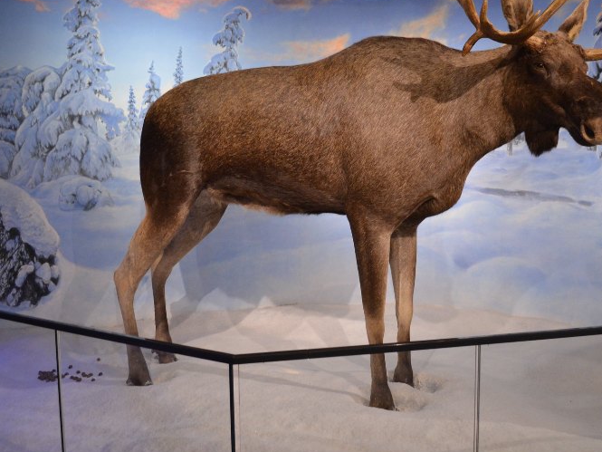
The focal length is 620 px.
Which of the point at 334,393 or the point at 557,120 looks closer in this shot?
the point at 334,393

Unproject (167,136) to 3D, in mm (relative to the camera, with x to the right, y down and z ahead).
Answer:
(-809, -550, 3903)

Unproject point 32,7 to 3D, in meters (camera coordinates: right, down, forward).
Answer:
(-2.13, -1.74, 5.16)

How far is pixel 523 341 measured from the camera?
208 centimetres

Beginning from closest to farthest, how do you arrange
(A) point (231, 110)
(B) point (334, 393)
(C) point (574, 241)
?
(B) point (334, 393), (A) point (231, 110), (C) point (574, 241)

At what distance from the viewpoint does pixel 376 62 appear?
11.2 ft

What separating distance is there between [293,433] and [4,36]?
171 inches

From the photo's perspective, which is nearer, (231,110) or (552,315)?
(231,110)

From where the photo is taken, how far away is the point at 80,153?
5.42 metres

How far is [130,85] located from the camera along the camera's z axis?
5.52 m

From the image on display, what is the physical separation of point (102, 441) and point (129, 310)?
1.62m

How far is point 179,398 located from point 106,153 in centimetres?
364

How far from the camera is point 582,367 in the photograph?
2372mm

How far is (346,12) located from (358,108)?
111 inches

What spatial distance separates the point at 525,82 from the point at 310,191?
1301 mm

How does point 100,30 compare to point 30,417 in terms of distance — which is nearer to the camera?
point 30,417

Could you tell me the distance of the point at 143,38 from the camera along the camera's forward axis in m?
5.53

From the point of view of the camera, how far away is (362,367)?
2737mm

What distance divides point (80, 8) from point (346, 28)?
230 centimetres

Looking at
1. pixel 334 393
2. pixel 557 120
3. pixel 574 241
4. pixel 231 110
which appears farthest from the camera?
pixel 574 241

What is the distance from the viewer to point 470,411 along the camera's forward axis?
2.19m

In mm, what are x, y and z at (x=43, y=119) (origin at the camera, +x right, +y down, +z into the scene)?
(-2094, -875, 5294)

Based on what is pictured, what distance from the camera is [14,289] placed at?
5333mm
